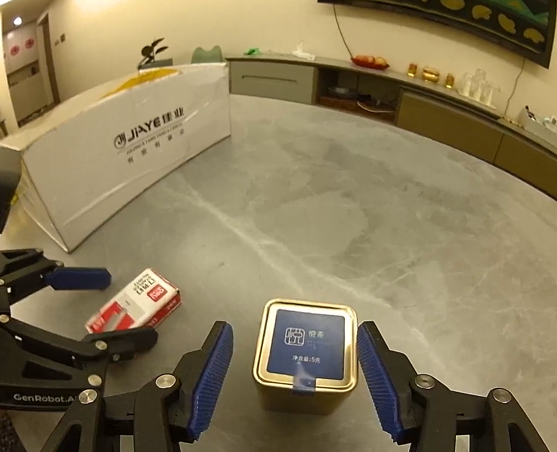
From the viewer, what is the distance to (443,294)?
19.2cm

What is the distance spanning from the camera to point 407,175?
34.0 centimetres

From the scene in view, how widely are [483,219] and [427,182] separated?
0.09m

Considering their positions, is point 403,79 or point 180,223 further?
point 403,79

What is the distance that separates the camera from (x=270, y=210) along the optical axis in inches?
10.69

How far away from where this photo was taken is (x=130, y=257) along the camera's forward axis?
8.75 inches

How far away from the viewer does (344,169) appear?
13.37 inches

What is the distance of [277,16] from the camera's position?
1519 millimetres

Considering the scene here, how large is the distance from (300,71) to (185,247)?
4.905ft

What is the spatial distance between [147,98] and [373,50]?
166.5 cm

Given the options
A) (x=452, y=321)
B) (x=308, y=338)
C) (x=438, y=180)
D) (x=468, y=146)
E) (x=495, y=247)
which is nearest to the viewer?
(x=308, y=338)

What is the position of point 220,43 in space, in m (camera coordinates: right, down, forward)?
(-0.470, -1.462, 1.820)

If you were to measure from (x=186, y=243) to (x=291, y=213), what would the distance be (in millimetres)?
102

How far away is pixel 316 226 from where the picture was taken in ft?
0.83

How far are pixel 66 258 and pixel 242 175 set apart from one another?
0.22 meters

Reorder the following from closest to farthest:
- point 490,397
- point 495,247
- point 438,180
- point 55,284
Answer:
point 490,397
point 55,284
point 495,247
point 438,180

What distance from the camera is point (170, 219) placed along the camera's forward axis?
0.858 ft

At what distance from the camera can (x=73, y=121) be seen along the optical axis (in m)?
0.18

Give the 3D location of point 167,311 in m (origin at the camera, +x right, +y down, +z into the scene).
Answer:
(-0.077, 0.057, 0.175)

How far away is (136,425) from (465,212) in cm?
35.8

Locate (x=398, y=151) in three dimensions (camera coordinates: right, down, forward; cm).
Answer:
(18.8, -12.2, 39.9)

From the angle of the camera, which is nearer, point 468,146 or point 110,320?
point 110,320
